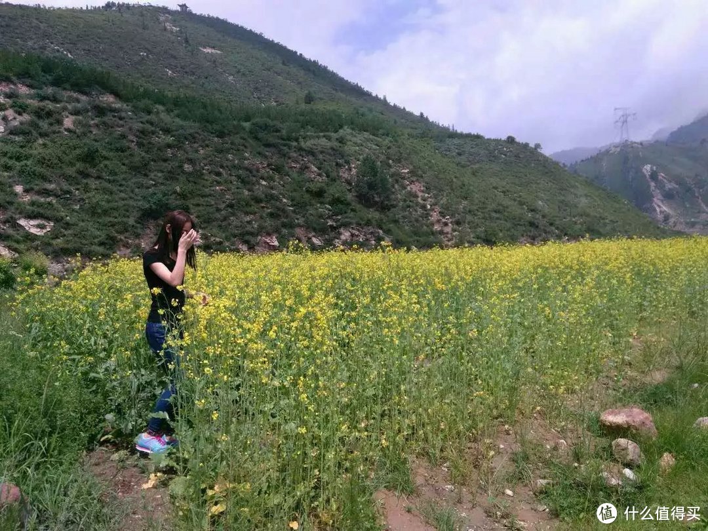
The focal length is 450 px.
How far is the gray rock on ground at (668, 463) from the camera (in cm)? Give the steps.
Opposite edges: (667, 452), (667, 471)
Physical span ~ 15.9 cm
Span in the image = 471 - 452 = 19 px
Distance = focal length * physical span / span in the image = 450 * 15.9 / 19 = 376.6 cm
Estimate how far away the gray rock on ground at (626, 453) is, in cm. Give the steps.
Opposite edges: (612, 452), (641, 452)
Physical span ~ 24.7 cm
Span in the image = 641 - 612 = 29 px
Distance = focal length * physical span / span in the image = 450 * 24.7 / 29 = 383.3 cm
